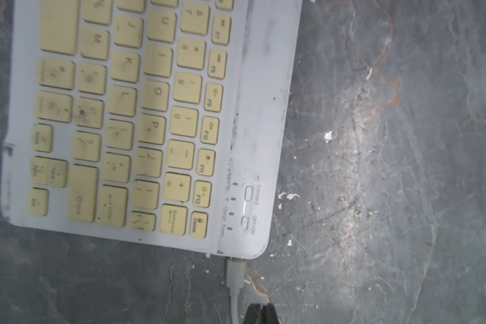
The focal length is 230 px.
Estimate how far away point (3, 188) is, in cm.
12.6
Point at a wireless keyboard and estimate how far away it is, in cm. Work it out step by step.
Pixel: (154, 62)
Edges: (10, 97), (285, 117)
Apparent span = sqrt((285 - 10)^2 + (117 - 97)^2) = 276 px
Physical span ≈ 14.8 cm
Distance from the camera = focal length * physical span / apparent span = 230 * 14.8 / 276 = 12.3 cm
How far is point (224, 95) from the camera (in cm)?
12.5
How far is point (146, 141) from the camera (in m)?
0.126
